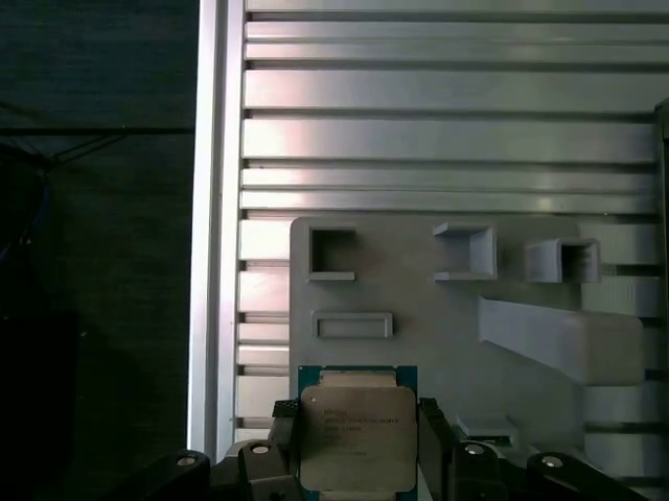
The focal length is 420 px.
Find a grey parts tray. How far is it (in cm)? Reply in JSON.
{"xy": [391, 289], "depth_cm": 31.0}
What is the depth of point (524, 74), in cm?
32.3
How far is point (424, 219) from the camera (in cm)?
31.3
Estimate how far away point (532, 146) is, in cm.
32.0
